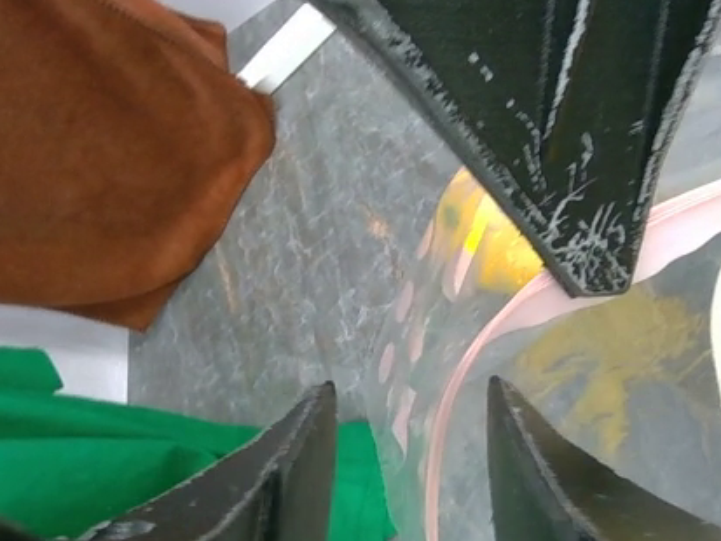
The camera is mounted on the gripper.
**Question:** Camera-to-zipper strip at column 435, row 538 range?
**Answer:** about 0.425 m

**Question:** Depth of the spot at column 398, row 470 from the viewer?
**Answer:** about 0.450 m

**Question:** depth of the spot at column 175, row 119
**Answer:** about 0.575 m

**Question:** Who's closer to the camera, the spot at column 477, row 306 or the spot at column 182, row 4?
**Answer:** the spot at column 477, row 306

